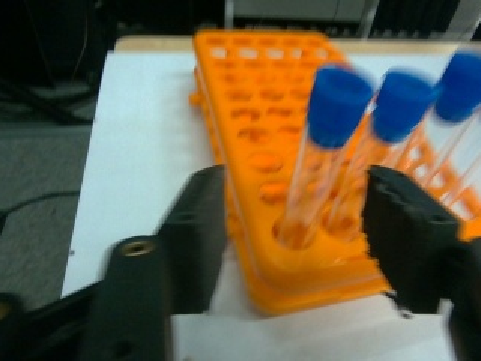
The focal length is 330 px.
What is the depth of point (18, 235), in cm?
88.0
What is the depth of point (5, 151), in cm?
109.5
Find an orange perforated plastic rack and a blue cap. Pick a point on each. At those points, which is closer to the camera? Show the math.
Orange perforated plastic rack: pixel (257, 65), depth ≈ 25.5 cm
Blue cap: pixel (341, 92), depth ≈ 8.4 cm
Depths: 8.4 < 25.5
Closer: blue cap
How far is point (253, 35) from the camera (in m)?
0.292
